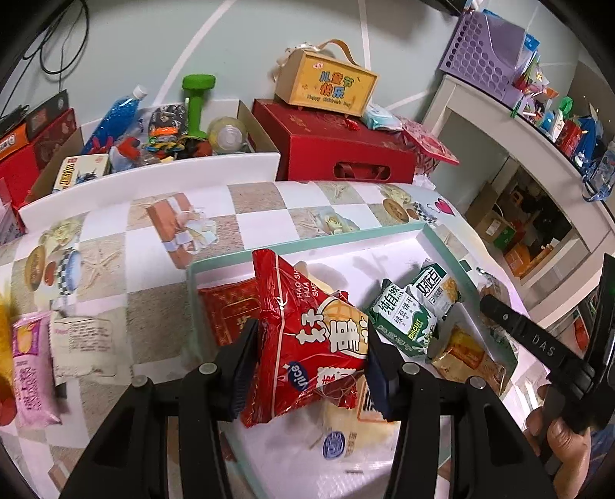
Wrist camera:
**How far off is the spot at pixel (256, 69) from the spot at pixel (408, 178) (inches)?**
Approximately 17.6 inches.

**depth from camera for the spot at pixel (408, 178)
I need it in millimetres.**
Approximately 503 millimetres.

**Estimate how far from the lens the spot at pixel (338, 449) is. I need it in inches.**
Approximately 5.3 inches.

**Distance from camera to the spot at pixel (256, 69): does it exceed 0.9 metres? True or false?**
False.

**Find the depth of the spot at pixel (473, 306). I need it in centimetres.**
Approximately 24.0 centimetres.

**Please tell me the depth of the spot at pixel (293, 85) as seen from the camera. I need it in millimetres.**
Approximately 385 millimetres.

